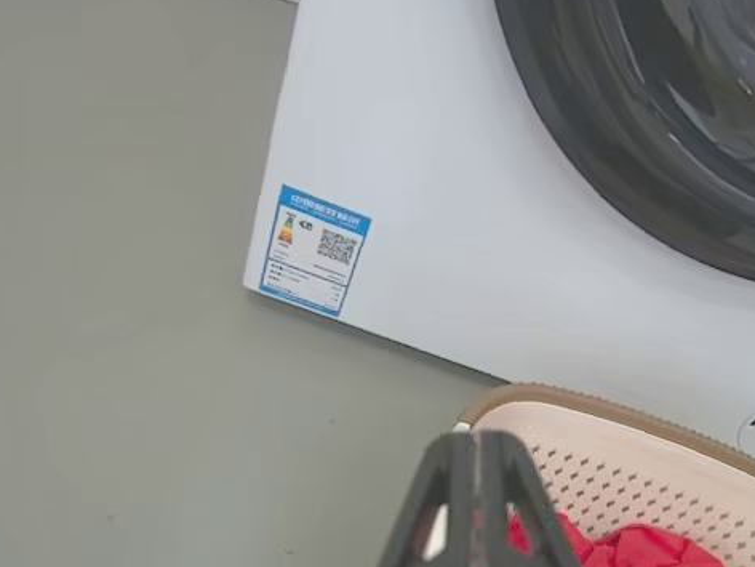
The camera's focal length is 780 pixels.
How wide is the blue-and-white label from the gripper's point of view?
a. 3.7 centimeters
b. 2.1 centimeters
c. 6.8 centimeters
c
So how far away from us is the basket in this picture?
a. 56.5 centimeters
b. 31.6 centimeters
a
